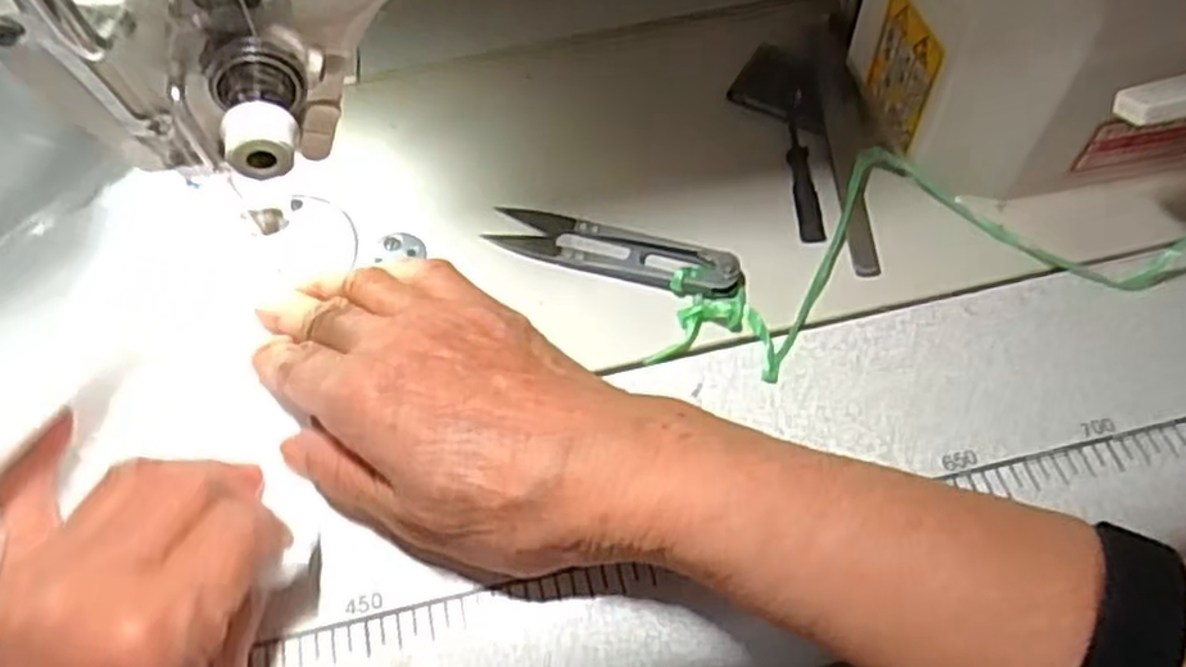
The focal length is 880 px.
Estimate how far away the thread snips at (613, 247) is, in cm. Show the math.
Edge pixels: (485, 234), (737, 290)
Physical size ≈ 9.9 cm
Apparent size = √((737 - 485)² + (290 - 234)²) = 258 px
Distance = focal length · physical size / apparent size = 880 · 9.9 / 258 = 33.8 cm
